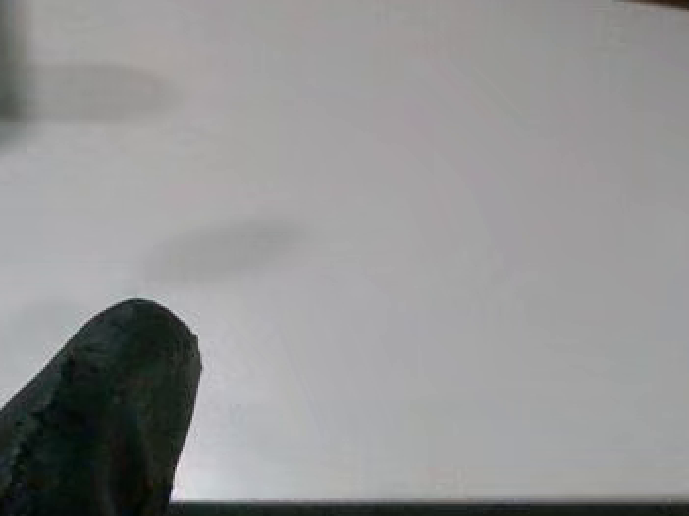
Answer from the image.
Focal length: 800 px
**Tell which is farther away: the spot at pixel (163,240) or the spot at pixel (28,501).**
spot at pixel (163,240)

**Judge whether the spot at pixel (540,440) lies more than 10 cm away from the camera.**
yes

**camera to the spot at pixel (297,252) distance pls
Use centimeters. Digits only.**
38.2

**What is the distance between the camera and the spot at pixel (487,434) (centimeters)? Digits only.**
30.1

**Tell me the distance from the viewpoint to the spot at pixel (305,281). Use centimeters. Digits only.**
36.5

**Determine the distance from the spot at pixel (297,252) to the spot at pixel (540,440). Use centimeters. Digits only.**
14.7

